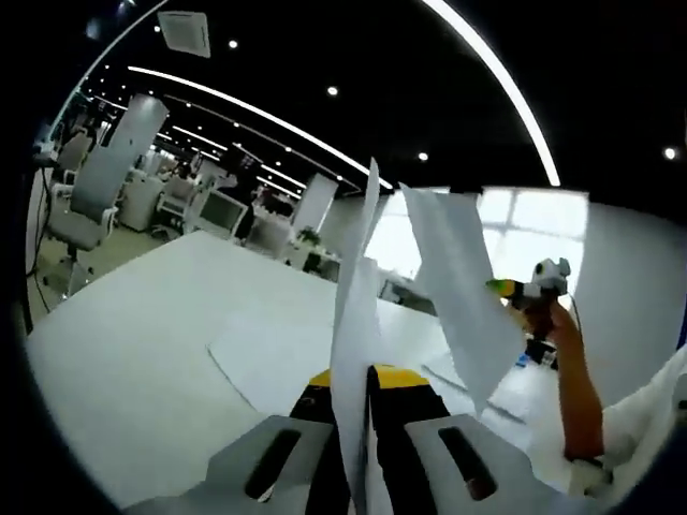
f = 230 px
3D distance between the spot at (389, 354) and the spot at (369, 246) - 4.6 m
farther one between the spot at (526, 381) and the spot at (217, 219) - The spot at (217, 219)
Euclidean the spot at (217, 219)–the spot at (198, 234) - 1.3 m
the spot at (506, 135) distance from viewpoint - 2.2 m
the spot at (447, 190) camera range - 3.7 m
